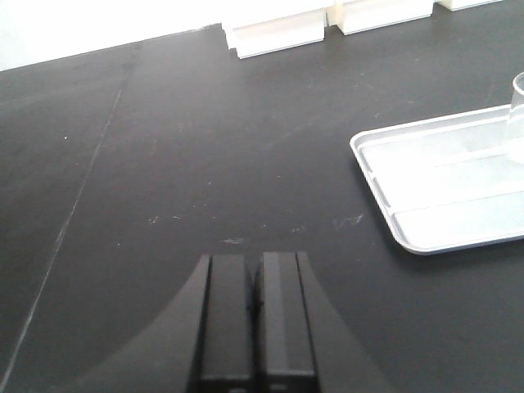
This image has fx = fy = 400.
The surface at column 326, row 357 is 150 millimeters above the work surface.
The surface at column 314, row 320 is 146 millimeters above the work surface.
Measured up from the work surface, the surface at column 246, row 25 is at 52 millimeters.
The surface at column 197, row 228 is 0 millimeters above the work surface.
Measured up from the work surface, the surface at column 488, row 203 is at 0 millimeters.
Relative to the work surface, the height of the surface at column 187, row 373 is 159 millimeters.
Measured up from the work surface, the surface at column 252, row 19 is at 58 millimeters.
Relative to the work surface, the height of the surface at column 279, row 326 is 148 millimeters.
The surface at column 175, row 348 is 156 millimeters above the work surface.
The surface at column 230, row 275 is 143 millimeters above the work surface.
